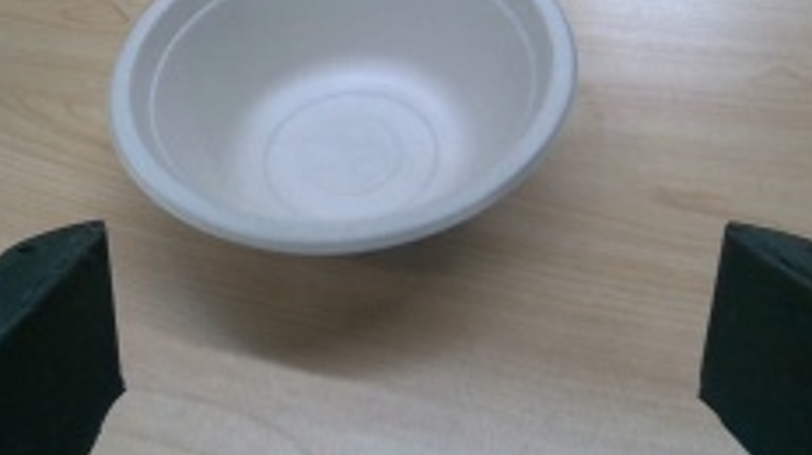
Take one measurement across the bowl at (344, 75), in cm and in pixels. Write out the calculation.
Real span ≈ 12.9 cm
Edge pixels: (114, 116), (572, 59)
Span in the image = √((572 - 114)² + (116 - 59)²) = 462 px
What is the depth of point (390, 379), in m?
0.21
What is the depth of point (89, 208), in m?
0.25
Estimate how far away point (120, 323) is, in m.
0.23
